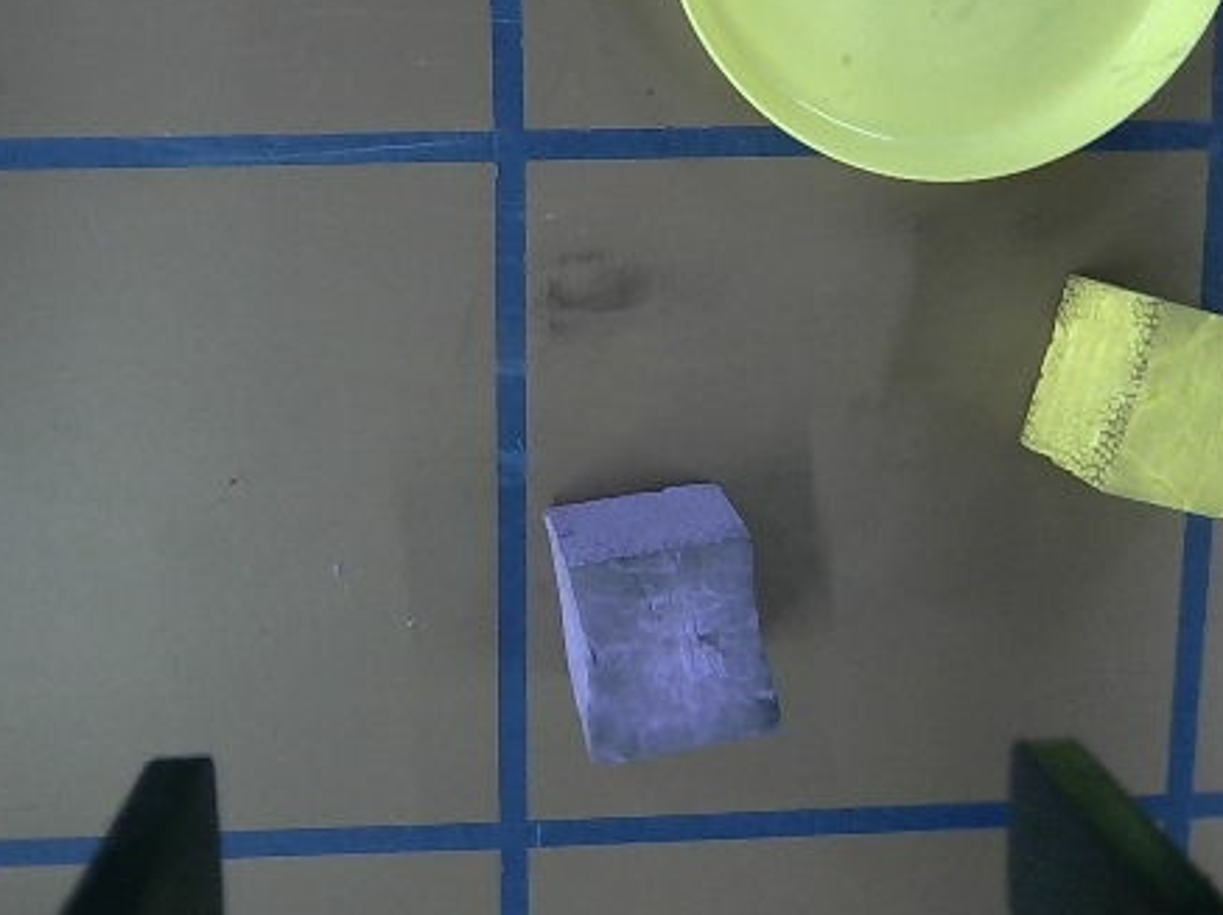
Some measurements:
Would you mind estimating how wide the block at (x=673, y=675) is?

around 5.7 cm

